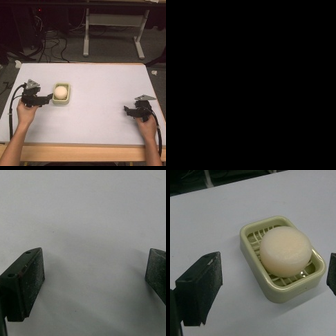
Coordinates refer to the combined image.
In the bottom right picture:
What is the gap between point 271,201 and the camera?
1.051 feet

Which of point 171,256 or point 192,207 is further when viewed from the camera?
point 192,207

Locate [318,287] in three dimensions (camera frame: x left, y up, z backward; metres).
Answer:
(-0.091, -0.048, -0.205)

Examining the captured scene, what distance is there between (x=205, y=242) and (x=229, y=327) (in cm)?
14.0

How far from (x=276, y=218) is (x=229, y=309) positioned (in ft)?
0.50

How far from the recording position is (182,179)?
161.0 cm

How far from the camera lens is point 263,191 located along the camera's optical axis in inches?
13.43

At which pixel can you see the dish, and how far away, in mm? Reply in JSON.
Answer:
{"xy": [267, 286], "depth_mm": 177}

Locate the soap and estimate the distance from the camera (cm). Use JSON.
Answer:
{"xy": [285, 250], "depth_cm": 17.8}

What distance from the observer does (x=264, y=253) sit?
183mm

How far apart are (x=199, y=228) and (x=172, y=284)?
0.357ft

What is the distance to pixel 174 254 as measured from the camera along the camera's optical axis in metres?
0.24

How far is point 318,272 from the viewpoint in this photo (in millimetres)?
182

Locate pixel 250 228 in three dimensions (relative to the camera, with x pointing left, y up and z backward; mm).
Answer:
(3, 38, -232)

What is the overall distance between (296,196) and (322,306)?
0.24 meters

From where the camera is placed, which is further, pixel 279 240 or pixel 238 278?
pixel 238 278

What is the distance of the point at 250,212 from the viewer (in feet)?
0.98

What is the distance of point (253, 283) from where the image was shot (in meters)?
0.21

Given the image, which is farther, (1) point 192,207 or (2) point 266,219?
(1) point 192,207
